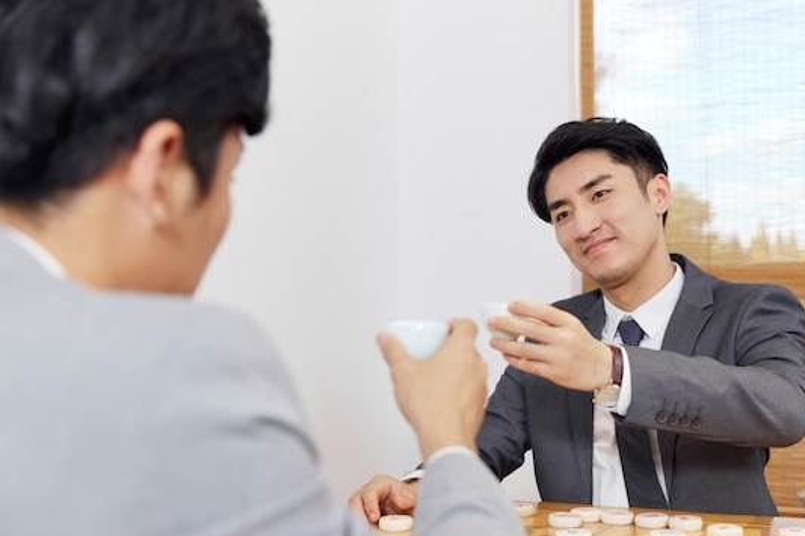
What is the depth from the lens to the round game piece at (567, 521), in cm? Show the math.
Edge pixels: (548, 520), (582, 520)
Actual span across the view ~ 5.2 cm
Span in pixels = 582 - 548 = 34 px
Focal length ~ 930 px
Distance from the camera = focal length * actual span / span in pixels = 930 * 5.2 / 34 = 142.2 cm
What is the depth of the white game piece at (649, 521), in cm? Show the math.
Edge pixels: (634, 520), (668, 520)
Actual span across the view ~ 5.2 cm
Span in pixels = 668 - 634 = 34 px
Distance from the camera = focal length * actual span / span in pixels = 930 * 5.2 / 34 = 142.2 cm
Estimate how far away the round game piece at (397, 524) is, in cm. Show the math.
Edge pixels: (378, 523), (413, 523)
Actual span across the view ~ 5.5 cm
Span in pixels = 413 - 378 = 35 px
Distance from the camera = focal length * actual span / span in pixels = 930 * 5.5 / 35 = 146.1 cm
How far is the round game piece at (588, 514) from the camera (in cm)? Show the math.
Edge pixels: (570, 511), (602, 511)
Actual span across the view ~ 5.0 cm
Span in pixels = 602 - 570 = 32 px
Distance from the camera = focal length * actual span / span in pixels = 930 * 5.0 / 32 = 145.3 cm
